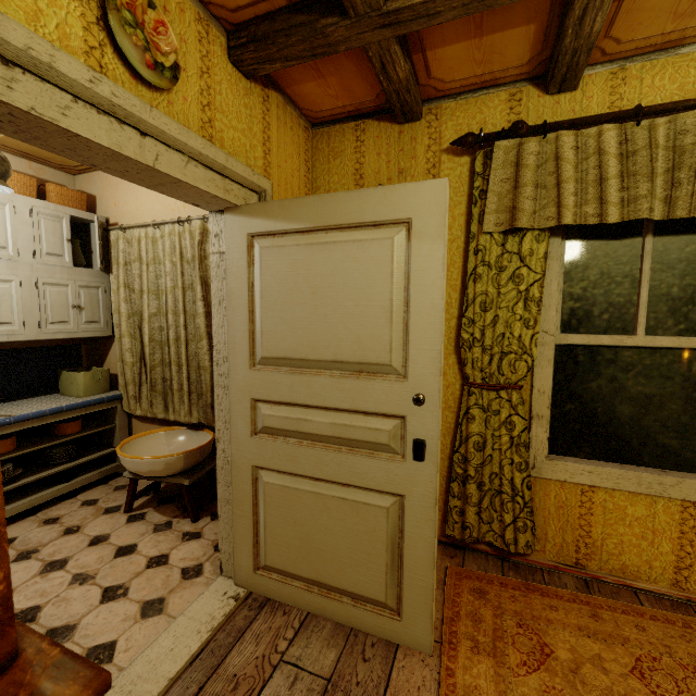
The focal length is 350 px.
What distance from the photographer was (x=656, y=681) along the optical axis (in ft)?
4.92

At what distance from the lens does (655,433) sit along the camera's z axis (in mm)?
1992

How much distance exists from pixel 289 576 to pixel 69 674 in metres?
1.44

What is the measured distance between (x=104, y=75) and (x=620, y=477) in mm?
2994

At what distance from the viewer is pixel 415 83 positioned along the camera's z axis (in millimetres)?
2018

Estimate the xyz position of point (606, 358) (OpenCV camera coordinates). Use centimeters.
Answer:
(152, 6, 204)

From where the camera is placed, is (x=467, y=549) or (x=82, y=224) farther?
(x=82, y=224)

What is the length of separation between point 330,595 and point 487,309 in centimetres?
177

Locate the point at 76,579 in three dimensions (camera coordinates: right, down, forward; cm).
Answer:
(-161, 137, 207)

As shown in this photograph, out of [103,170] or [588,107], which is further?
[588,107]

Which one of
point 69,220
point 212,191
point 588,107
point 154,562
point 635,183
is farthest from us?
point 69,220

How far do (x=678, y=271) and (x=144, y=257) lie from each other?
379cm

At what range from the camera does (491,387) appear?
2096mm

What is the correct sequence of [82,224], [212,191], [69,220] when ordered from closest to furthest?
[212,191]
[69,220]
[82,224]

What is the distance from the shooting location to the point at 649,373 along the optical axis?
1977 millimetres

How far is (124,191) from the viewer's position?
10.5 ft

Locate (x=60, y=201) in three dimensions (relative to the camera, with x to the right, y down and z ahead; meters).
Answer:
(-2.49, -1.27, 3.02)

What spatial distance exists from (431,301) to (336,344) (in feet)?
1.54

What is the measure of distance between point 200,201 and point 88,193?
2595mm

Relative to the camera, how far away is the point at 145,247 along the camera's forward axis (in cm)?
304

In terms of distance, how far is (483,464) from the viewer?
7.08ft

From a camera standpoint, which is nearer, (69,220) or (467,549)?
(467,549)

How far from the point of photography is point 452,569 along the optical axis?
2.15 m
